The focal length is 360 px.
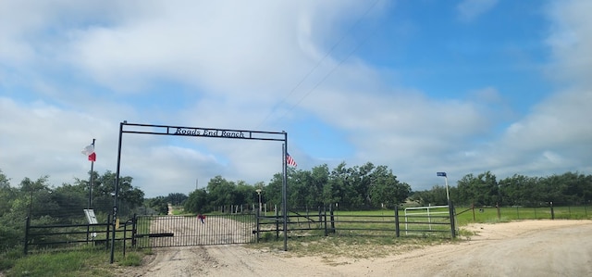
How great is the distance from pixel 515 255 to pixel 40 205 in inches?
874

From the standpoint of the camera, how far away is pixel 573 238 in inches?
656

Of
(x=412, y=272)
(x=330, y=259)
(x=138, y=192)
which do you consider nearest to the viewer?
(x=412, y=272)

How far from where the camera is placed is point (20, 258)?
39.2ft

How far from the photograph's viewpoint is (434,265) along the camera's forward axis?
34.2ft

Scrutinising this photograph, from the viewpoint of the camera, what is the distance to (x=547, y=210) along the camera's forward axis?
1832 inches

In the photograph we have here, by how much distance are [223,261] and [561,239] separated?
15.0 m

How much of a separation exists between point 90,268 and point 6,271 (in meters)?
2.10

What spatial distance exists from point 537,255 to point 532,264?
2.04m

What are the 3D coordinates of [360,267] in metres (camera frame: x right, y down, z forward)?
(1.89, 3.79, 10.66)

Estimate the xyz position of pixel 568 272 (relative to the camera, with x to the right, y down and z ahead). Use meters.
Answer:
(6.72, 3.31, 8.93)

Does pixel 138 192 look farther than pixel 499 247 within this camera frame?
Yes

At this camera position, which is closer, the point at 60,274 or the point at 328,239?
the point at 60,274

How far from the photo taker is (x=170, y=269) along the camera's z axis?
35.9ft

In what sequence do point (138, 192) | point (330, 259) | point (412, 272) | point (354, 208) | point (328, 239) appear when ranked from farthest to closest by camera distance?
point (138, 192) > point (354, 208) > point (328, 239) > point (330, 259) > point (412, 272)

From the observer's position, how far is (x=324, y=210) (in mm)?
19141

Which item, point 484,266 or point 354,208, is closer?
point 484,266

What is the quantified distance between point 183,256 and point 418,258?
27.5 ft

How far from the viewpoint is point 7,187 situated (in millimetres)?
23453

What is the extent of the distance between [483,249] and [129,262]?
40.4 feet

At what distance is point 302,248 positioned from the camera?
14.8m

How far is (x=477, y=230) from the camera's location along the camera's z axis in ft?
70.8

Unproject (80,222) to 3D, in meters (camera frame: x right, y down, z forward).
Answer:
(-12.41, 4.84, 20.78)
